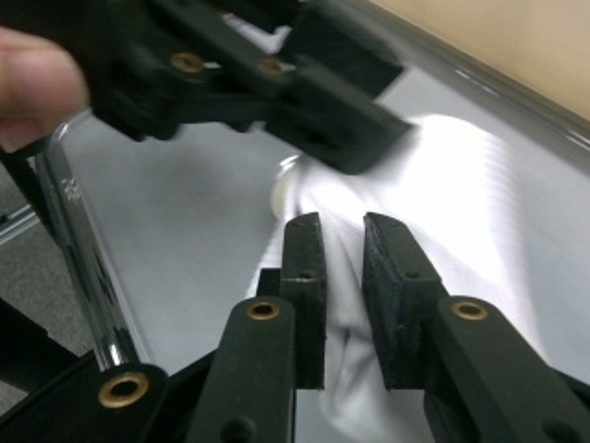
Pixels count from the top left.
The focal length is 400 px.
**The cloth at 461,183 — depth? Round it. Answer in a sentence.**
It's 4 in away.

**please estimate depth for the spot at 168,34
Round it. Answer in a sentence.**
That's 4 in.

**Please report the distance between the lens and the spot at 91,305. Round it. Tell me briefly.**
Estimated at 7 in.

